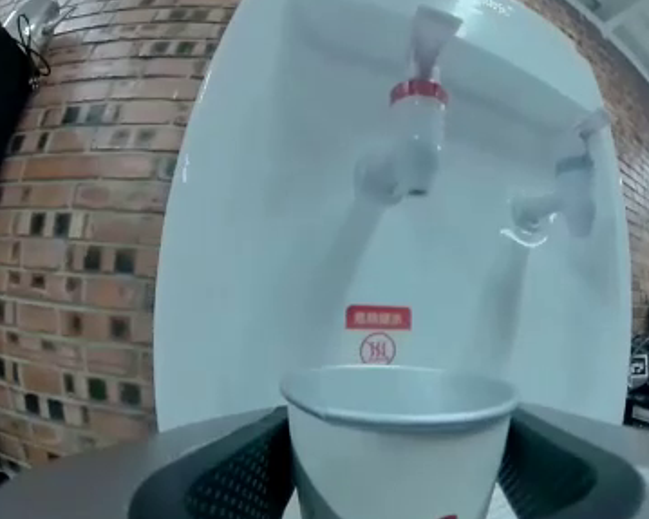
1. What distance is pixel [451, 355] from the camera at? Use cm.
12.5 cm
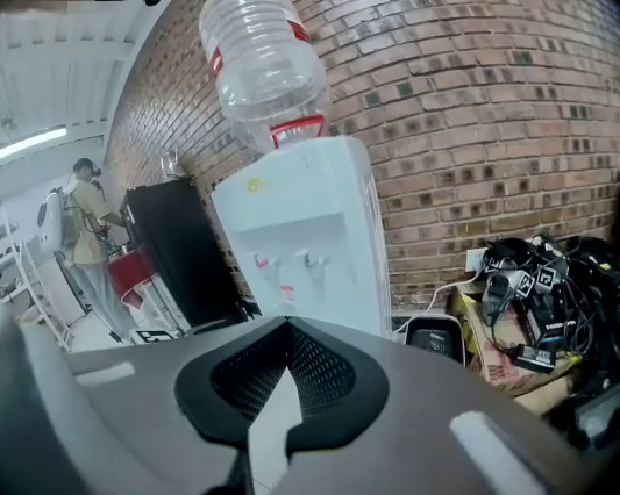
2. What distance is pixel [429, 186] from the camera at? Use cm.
50.1 cm
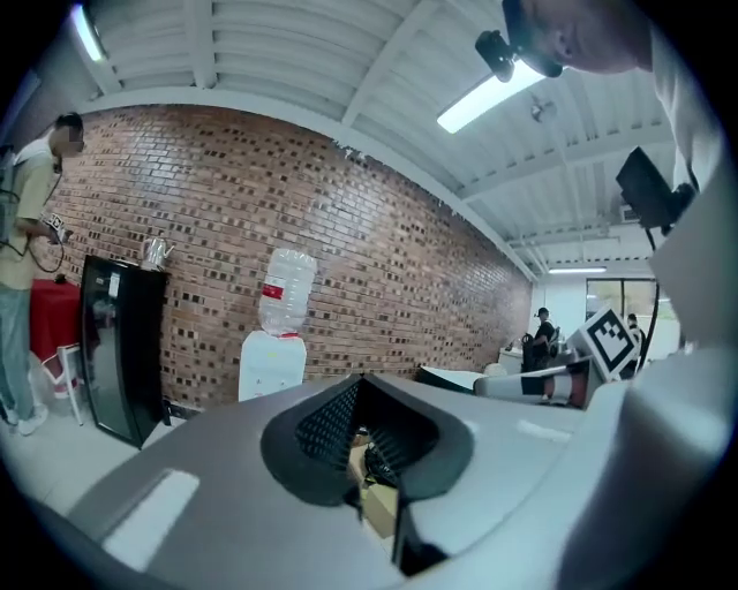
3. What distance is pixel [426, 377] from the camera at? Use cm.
154.8 cm
